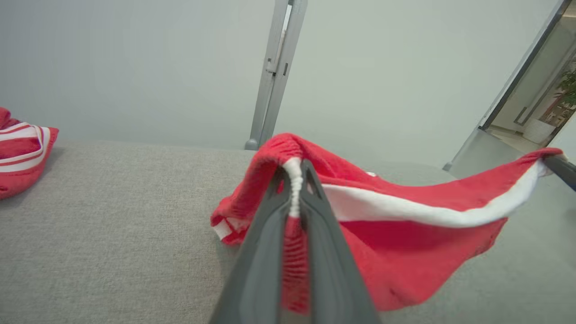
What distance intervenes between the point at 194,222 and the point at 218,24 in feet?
1.647

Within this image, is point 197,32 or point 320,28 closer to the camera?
point 197,32

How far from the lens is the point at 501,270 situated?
1.047 ft

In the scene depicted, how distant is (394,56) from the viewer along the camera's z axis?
2.368ft

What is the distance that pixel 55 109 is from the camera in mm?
536

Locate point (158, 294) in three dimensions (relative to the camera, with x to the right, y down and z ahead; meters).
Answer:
(-0.110, 0.119, 0.180)

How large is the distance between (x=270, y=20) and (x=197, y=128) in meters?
0.370

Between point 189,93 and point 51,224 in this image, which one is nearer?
point 51,224

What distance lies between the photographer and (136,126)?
0.614 m

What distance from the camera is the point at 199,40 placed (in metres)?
0.548

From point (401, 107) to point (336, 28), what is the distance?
412mm

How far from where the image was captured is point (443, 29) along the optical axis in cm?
71.3

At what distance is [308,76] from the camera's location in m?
0.677

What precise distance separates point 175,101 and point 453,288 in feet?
2.310

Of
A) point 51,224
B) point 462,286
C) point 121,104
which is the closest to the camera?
point 51,224

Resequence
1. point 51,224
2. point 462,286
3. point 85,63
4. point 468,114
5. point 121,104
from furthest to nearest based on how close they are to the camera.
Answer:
point 468,114 > point 121,104 > point 85,63 > point 462,286 > point 51,224

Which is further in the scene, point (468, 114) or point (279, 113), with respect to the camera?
point (468, 114)

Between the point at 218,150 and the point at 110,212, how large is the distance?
19.9cm

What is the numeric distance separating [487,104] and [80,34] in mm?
1475

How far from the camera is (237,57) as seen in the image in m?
0.594

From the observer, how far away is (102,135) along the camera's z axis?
59.7cm

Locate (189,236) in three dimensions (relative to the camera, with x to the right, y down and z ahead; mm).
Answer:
(-105, 88, 232)

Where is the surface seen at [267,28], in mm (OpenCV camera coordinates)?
(-55, -333, 575)
